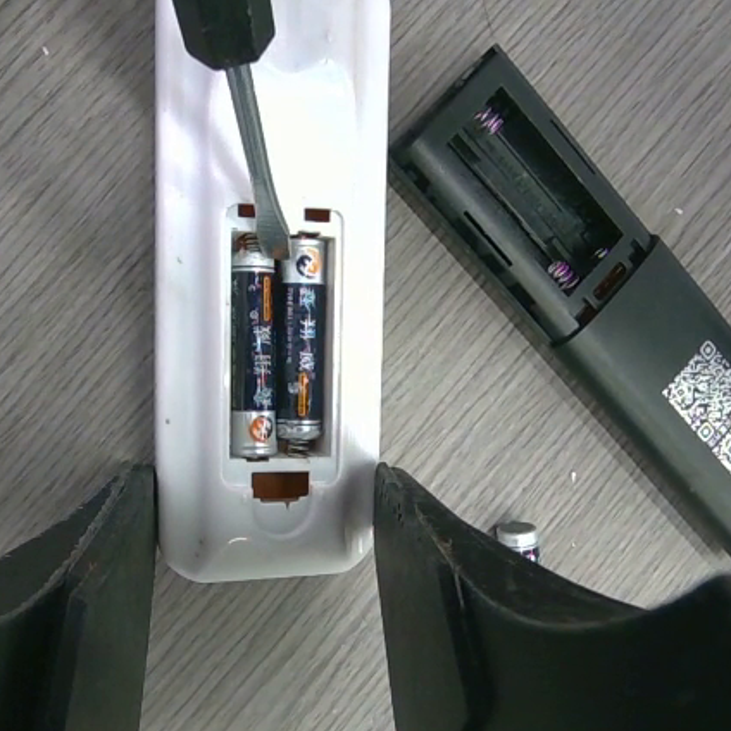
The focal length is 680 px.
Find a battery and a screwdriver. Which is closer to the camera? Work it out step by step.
Battery: pixel (252, 268), depth ≈ 13.7 cm
Screwdriver: pixel (224, 18), depth ≈ 8.9 cm
Depths: 8.9 < 13.7
Answer: screwdriver
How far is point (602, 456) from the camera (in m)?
0.182
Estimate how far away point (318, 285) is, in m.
0.141
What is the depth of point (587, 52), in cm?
17.2
